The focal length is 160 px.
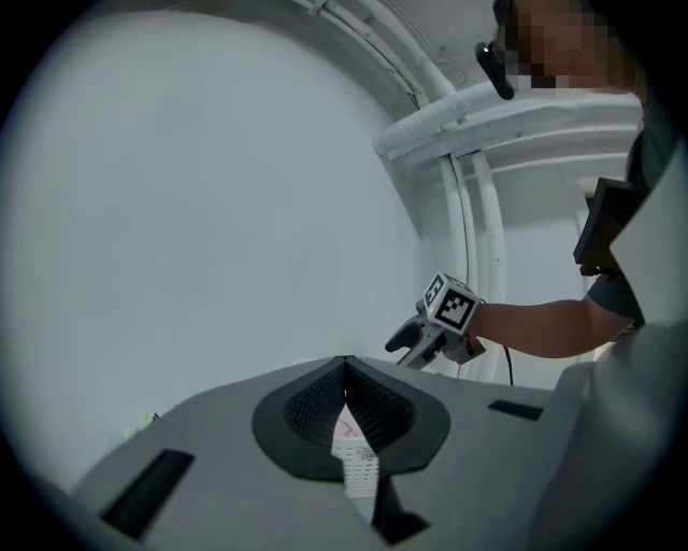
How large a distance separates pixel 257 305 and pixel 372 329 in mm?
501

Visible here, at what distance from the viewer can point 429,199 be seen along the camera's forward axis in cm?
97.3

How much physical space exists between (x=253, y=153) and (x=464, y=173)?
1104 millimetres

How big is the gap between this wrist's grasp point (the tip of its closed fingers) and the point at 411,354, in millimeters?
199

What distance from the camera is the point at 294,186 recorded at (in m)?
0.453

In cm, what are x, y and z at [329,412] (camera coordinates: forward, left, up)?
(8.1, 0.7, -8.2)

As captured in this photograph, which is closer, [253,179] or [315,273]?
[253,179]

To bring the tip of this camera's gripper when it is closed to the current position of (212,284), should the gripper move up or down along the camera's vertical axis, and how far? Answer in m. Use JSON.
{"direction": "up", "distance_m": 0.037}

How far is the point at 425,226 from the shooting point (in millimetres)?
1003

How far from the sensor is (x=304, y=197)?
480 mm

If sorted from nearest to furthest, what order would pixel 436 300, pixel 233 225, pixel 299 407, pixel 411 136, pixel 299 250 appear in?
1. pixel 299 407
2. pixel 436 300
3. pixel 233 225
4. pixel 299 250
5. pixel 411 136

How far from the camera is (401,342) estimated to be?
0.344m

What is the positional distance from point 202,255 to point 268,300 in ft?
0.645

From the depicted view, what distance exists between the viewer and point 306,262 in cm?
48.9

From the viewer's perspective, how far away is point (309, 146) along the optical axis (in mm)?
479

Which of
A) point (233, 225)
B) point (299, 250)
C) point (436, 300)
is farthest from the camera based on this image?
point (299, 250)

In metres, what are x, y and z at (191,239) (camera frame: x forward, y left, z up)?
(0.284, 0.337, 0.086)

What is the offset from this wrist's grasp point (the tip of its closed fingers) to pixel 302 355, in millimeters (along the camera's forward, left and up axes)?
(364, 131, -192)

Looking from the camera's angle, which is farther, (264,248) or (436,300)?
(264,248)

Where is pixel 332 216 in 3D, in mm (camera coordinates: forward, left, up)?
(556, 32, 216)

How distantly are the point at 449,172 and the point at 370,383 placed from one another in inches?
43.00

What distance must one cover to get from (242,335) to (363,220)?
60.4 cm

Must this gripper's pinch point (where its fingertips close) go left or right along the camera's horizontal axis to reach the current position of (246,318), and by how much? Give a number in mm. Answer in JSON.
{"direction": "left", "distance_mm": 248}

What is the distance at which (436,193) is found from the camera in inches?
36.73

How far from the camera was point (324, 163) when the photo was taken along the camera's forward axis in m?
0.524

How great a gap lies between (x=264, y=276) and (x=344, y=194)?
0.430 meters
